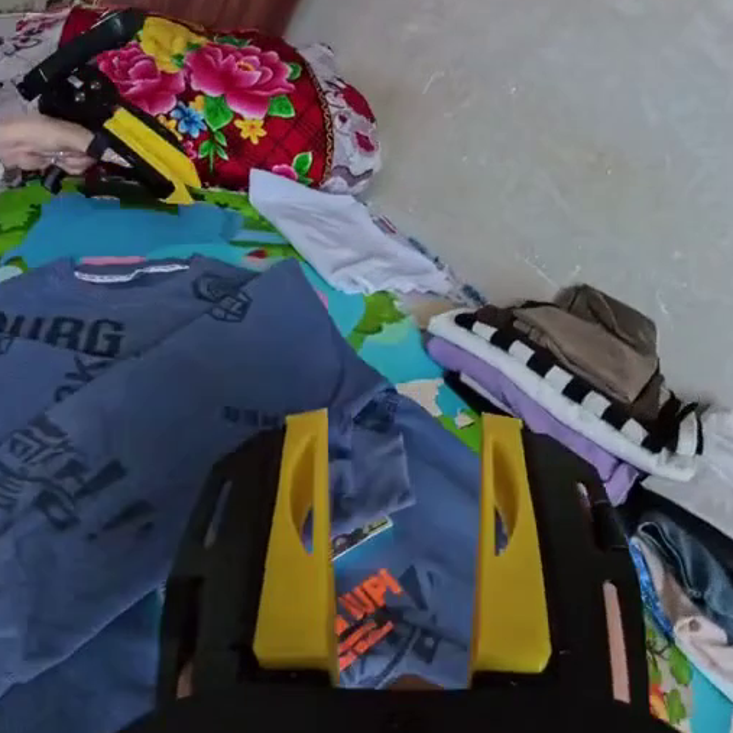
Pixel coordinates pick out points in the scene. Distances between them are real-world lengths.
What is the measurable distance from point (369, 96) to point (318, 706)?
120.8cm

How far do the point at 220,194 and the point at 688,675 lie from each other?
1.043 meters

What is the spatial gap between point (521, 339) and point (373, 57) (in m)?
0.932

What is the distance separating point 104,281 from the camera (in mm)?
419

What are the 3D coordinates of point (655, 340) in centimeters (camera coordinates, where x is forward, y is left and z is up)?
(57.9, -48.3, 5.7)

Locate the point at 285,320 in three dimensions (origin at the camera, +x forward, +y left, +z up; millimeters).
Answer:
(466, 93, 54)

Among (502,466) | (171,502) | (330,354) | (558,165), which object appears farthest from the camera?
(558,165)

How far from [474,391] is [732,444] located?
0.398 metres

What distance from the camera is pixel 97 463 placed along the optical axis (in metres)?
0.261

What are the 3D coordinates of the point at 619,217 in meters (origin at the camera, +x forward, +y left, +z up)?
(0.601, -0.428, 0.271)

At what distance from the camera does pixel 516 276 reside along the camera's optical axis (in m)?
0.768

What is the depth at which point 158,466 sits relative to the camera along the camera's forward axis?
28.2 centimetres

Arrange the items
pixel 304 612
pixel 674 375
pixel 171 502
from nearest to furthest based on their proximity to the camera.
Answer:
pixel 304 612
pixel 171 502
pixel 674 375

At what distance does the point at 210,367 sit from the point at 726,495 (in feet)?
1.944

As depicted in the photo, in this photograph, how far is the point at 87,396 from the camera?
297mm

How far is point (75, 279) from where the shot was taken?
0.399 meters

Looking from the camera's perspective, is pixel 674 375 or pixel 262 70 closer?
pixel 674 375

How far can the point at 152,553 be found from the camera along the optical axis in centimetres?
23.0

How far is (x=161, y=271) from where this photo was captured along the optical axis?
467 mm

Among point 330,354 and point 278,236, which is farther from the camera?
point 278,236

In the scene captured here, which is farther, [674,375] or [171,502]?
[674,375]

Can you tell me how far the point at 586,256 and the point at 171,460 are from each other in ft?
2.331

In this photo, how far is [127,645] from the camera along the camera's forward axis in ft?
0.588
